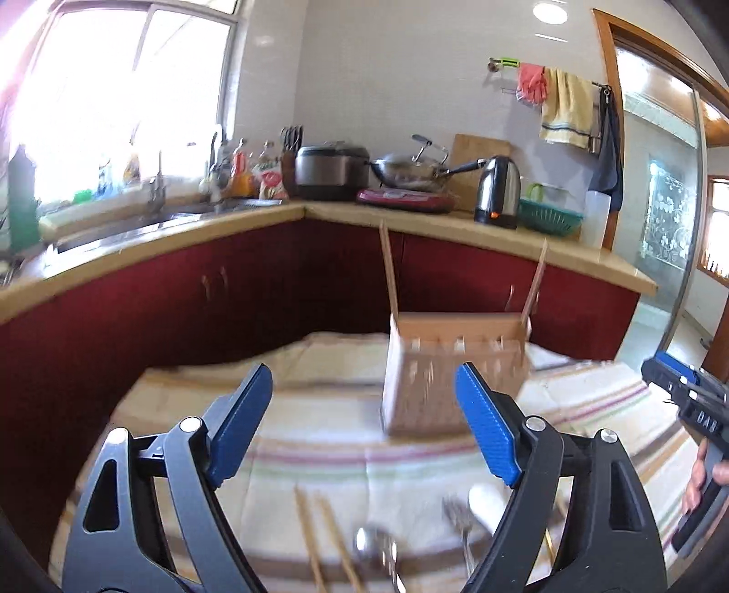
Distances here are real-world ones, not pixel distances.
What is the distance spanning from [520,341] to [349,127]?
1.376 meters

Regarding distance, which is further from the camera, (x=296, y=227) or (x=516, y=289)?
(x=296, y=227)

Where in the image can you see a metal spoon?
(378,548)

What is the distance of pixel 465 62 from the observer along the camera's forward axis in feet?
2.950

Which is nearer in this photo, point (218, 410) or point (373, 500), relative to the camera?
point (218, 410)

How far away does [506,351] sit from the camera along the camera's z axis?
264 mm

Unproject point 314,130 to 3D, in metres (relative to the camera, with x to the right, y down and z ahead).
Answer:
(-0.287, -0.929, 1.381)

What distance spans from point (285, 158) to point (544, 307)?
114.0 cm

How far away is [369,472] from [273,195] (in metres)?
1.026

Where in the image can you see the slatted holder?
(451, 374)

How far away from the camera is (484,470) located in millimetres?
264

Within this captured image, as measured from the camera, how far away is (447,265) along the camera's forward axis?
28.90 inches

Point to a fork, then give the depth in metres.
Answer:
(460, 520), 0.205 metres

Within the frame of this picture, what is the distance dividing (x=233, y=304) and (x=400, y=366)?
1.930 ft

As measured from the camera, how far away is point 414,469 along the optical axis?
0.273 m

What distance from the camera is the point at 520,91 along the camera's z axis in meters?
0.769

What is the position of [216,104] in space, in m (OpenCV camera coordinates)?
(-0.755, -0.967, 1.037)

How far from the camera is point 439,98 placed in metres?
1.034

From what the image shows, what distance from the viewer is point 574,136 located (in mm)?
738

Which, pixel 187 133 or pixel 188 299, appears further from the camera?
pixel 187 133
